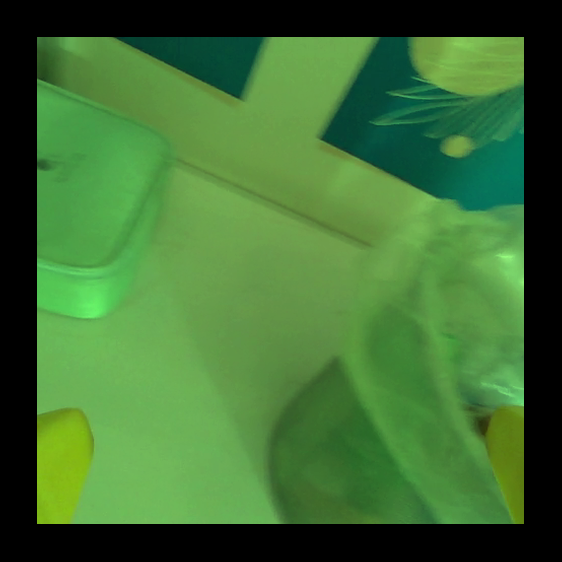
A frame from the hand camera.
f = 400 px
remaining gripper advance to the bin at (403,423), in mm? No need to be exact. 102
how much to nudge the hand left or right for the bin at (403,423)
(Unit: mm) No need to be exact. 68 to the right
